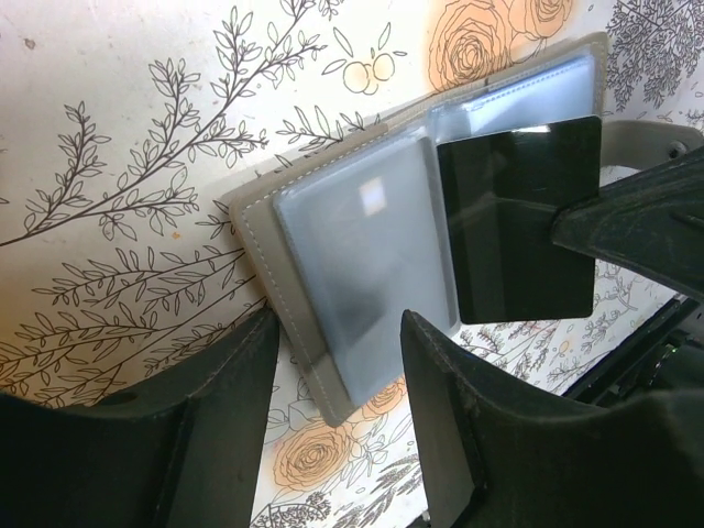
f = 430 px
Query: In this picture, how far from the camera is point (233, 199)?
Result: 129 millimeters
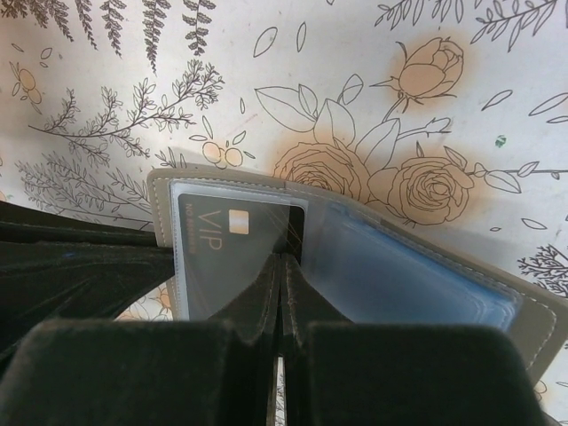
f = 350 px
Query: In this picture, how far from the camera is point (66, 256)?
Result: 127 millimeters
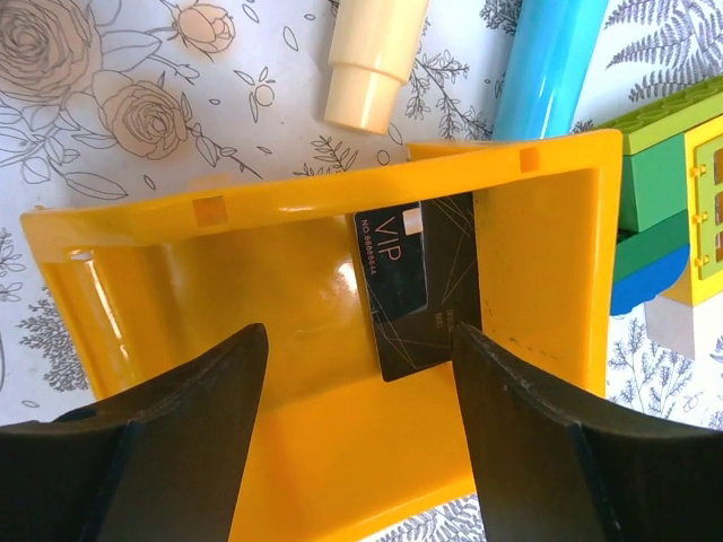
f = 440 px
Query: In this picture, how far from the camera is point (430, 388)?
Result: 209 millimeters
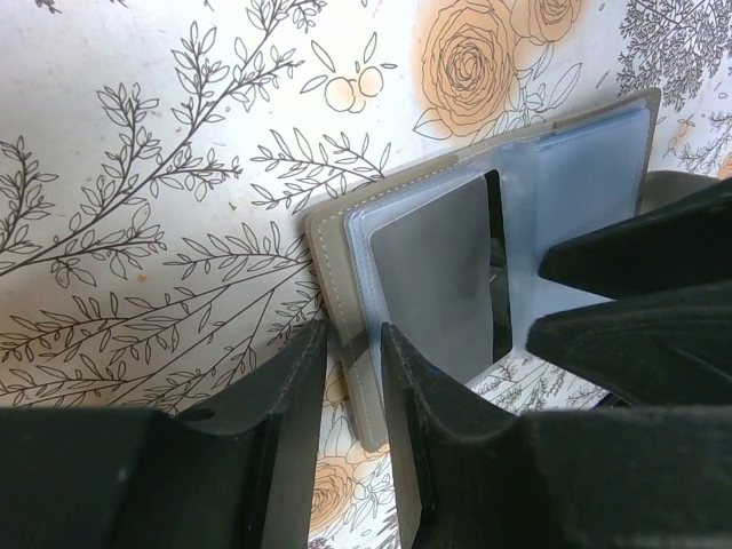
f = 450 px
Query: In this picture, how far from the camera is point (206, 195)?
Result: 116 millimeters
